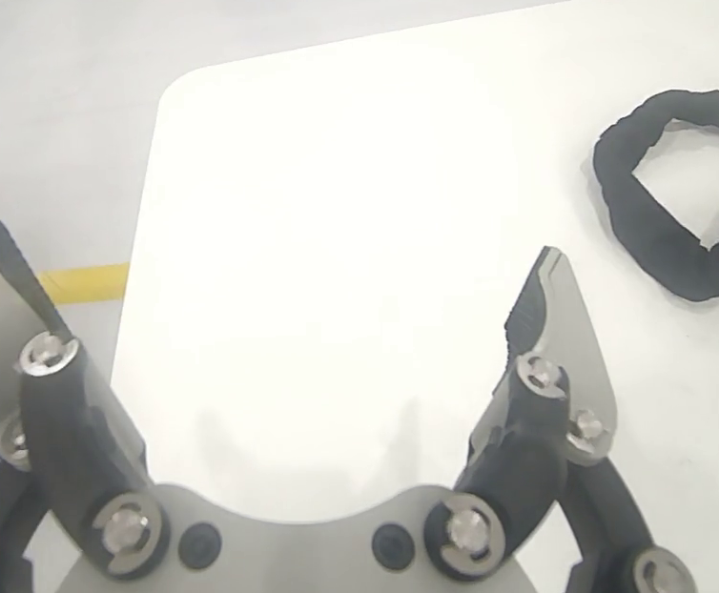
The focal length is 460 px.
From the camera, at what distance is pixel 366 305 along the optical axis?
0.334 meters

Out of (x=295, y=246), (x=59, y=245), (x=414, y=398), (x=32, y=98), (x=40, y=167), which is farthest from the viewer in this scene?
(x=32, y=98)

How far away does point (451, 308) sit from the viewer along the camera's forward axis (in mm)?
328

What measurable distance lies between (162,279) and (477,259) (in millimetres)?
244

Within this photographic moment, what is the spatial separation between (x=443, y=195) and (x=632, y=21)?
11.57 inches

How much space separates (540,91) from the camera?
412 mm

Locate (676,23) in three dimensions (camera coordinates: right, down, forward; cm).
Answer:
(31.6, -26.7, 43.9)

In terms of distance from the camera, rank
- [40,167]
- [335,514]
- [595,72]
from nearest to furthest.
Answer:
[335,514] < [595,72] < [40,167]

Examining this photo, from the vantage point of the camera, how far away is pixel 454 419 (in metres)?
0.295

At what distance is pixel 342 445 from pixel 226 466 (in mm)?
74

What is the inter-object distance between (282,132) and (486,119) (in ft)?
0.608

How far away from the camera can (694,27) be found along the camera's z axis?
0.434 meters

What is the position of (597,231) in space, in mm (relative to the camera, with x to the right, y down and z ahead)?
(172, -48, 347)

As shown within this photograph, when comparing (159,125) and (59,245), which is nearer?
(159,125)

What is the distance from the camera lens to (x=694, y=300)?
12.04 inches

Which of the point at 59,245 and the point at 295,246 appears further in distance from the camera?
the point at 59,245

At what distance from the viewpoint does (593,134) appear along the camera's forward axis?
385 mm

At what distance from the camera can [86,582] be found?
0.183 ft

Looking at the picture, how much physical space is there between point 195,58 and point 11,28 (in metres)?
1.073

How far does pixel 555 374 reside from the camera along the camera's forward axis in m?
0.094

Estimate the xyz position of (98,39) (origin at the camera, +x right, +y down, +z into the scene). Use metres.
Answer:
(-1.058, -1.039, 1.616)

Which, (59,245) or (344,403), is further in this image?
(59,245)

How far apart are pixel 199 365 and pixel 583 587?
0.283 meters
